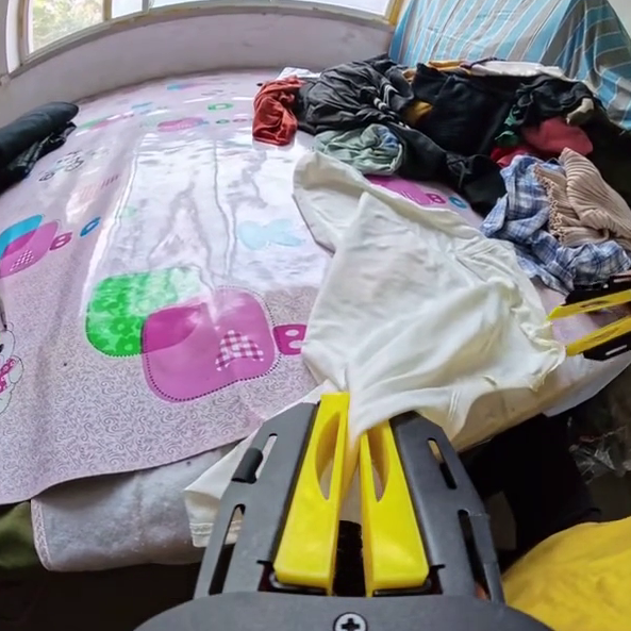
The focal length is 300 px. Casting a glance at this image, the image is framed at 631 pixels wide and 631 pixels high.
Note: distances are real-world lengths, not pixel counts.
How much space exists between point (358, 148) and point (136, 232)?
64.4 cm

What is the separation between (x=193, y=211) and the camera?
57.1cm

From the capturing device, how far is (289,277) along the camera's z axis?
47.4 centimetres

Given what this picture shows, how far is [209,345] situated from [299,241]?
25.8 centimetres

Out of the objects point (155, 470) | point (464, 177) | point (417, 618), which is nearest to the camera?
point (417, 618)

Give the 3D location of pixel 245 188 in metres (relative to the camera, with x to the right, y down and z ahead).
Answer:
(-0.154, -0.284, 0.647)

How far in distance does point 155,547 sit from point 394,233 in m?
0.605

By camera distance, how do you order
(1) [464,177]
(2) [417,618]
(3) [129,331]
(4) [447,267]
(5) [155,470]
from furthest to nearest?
1. (1) [464,177]
2. (4) [447,267]
3. (3) [129,331]
4. (5) [155,470]
5. (2) [417,618]

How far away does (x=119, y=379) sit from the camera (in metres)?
0.323

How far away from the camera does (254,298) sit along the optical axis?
0.434 metres

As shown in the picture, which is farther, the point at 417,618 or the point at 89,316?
the point at 89,316

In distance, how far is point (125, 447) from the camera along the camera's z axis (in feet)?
0.893

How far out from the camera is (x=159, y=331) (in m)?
0.376

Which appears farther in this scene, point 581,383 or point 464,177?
point 464,177

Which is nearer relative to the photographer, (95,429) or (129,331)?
(95,429)

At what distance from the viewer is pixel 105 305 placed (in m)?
0.393

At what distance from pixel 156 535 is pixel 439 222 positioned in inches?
28.69

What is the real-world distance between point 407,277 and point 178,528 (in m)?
0.469

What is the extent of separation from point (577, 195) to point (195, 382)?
3.306 feet

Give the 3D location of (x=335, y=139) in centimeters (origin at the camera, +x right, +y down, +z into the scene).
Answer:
(5.0, -54.1, 86.4)

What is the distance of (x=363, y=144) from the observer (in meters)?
0.856

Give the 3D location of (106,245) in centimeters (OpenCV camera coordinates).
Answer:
(-37.5, -15.0, 48.4)

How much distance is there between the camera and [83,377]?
1.038ft
